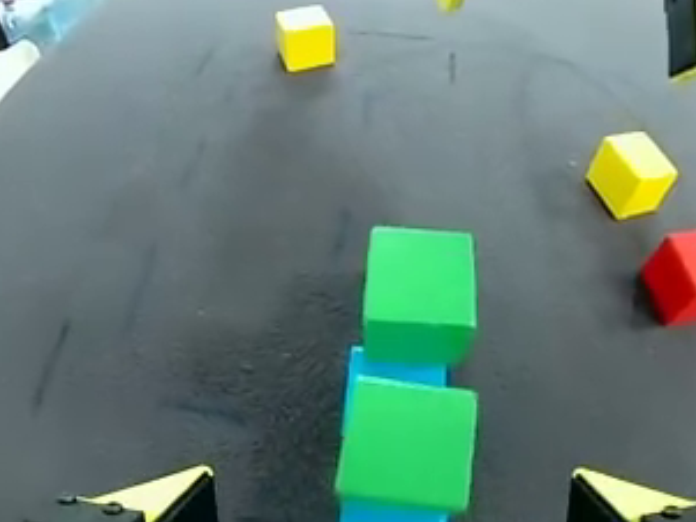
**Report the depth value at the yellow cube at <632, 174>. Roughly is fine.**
The depth is 21 cm.

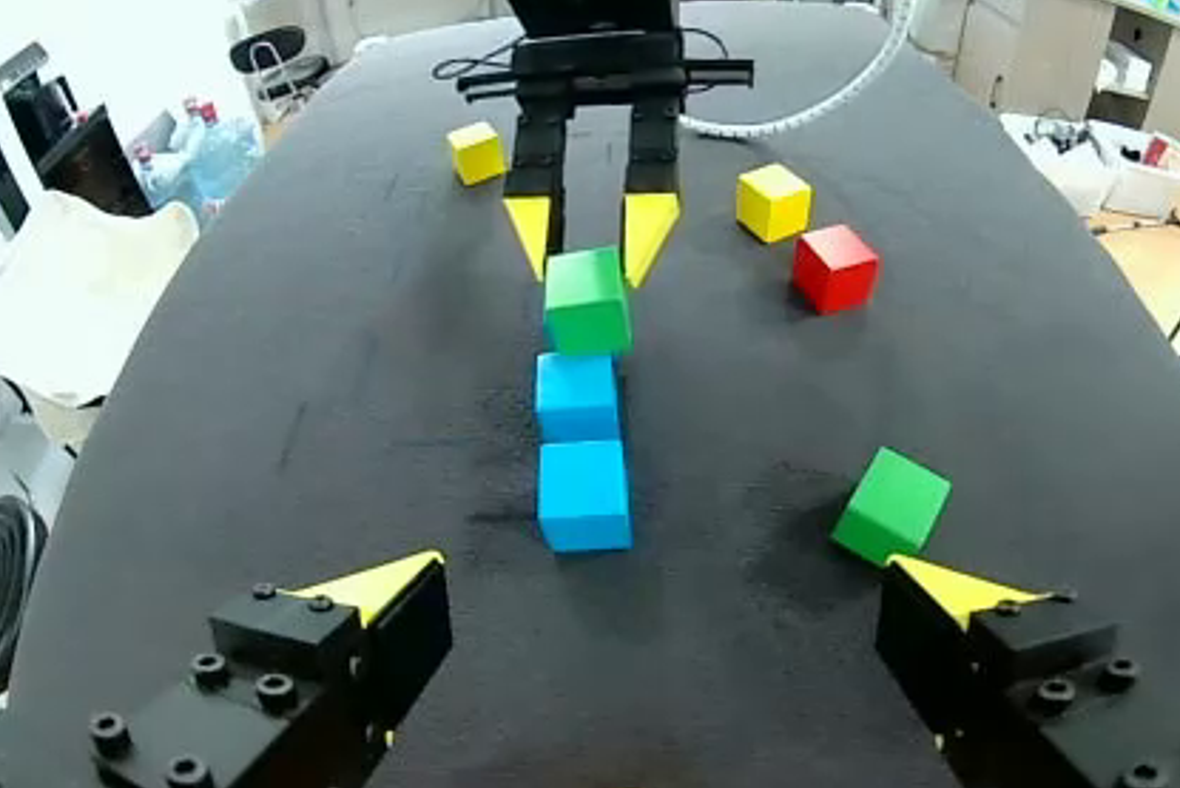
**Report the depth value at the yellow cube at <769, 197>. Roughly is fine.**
The depth is 32 cm.

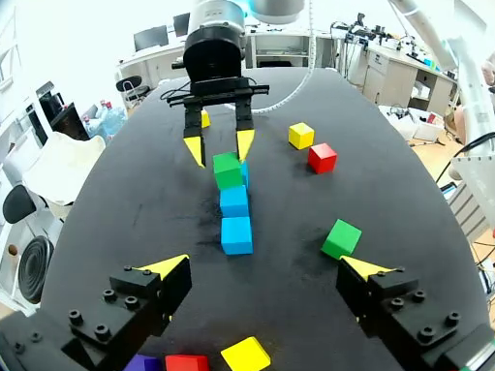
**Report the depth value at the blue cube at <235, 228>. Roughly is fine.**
The depth is 21 cm.

